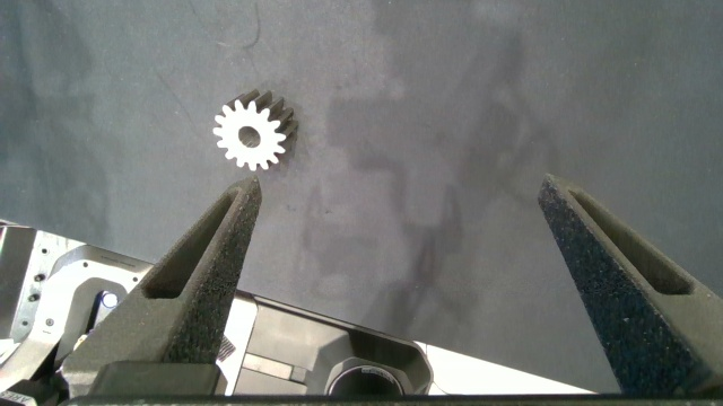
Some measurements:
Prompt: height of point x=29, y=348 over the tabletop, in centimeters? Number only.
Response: 1.6

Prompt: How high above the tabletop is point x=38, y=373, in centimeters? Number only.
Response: 3.9

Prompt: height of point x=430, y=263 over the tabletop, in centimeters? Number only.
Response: 0.0

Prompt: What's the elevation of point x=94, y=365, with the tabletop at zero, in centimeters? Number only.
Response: 21.8

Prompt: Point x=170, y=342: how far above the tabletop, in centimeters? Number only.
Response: 21.1

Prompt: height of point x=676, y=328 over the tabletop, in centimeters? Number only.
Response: 19.7

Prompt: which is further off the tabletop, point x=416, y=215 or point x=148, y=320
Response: point x=148, y=320

